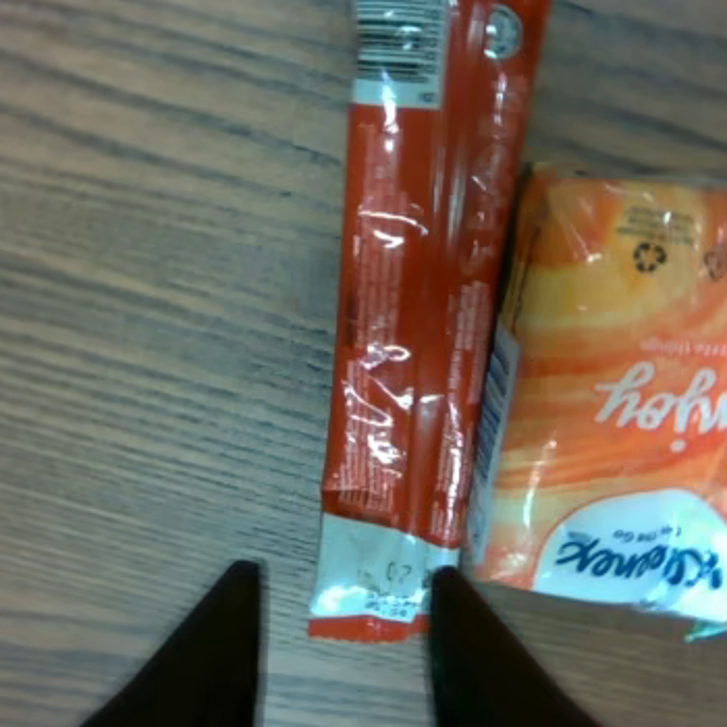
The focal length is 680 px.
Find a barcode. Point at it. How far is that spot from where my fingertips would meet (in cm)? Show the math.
Where the fingertips would meet: pixel (350, 598), depth ~ 9.5 cm
Barcode: pixel (406, 32), depth ~ 9.2 cm
Forward = object depth - fingertip depth = 9.2 - 9.5 = -0.3 cm
Right of the fingertips ~ 0.8 cm
Down from the fingertips ~ -7.8 cm
Total distance = sqrt(forward**2 + right**2 + down**2) = sqrt((-0.3)**2 + 0.8**2 + (-7.8)**2) = 7.8 cm
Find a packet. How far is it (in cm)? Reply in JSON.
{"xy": [696, 308], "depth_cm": 9.7}
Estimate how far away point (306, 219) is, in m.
0.126
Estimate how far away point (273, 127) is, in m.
0.120
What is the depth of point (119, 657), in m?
0.181
